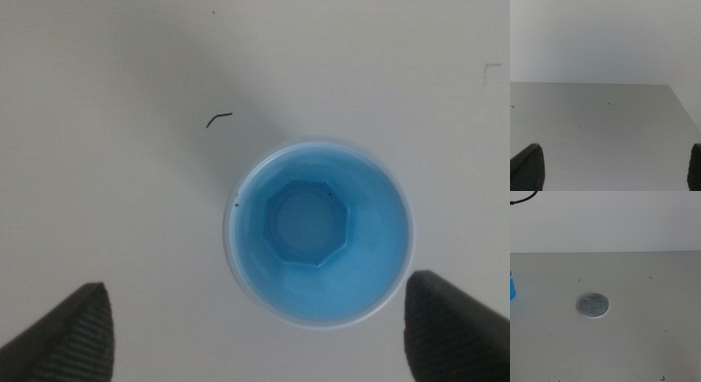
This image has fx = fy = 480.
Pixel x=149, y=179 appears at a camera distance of 26cm.
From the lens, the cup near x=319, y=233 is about 25cm away.
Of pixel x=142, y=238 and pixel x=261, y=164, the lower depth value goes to pixel x=261, y=164.
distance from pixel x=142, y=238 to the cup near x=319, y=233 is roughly 9cm
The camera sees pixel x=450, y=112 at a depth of 25cm.
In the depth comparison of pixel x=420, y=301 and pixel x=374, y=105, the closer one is pixel x=420, y=301.
